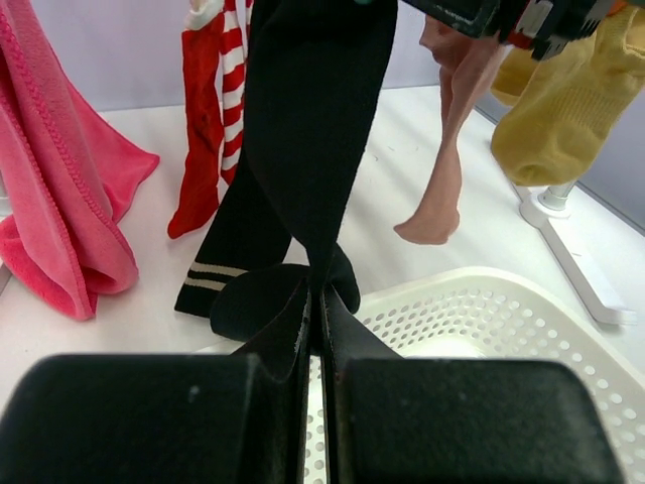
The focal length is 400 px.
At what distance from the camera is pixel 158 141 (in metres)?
0.52

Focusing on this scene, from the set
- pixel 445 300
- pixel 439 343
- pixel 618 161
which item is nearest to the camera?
pixel 445 300

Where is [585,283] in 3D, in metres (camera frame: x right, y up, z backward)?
(0.293, -0.044, -0.438)

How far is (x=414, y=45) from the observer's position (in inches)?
29.52

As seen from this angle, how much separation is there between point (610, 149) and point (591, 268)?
0.32 m

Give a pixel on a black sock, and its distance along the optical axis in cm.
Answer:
(312, 121), 14.4 cm

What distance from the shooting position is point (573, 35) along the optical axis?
11.3 centimetres

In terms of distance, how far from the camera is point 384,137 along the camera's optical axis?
2.045ft

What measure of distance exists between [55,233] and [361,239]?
293mm

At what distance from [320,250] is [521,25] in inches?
3.56

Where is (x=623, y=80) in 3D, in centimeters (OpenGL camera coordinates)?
(19.2, 10.5, -25.1)

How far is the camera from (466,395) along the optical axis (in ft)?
0.11

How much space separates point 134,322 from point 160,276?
0.169 feet

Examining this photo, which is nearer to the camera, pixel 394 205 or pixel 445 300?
pixel 445 300

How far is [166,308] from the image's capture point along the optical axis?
1.151 feet

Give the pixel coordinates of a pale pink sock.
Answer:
(449, 152)

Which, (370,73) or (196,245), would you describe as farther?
(196,245)

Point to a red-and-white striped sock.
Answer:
[217,111]

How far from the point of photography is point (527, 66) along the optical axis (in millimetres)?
270

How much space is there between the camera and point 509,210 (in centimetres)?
53.9
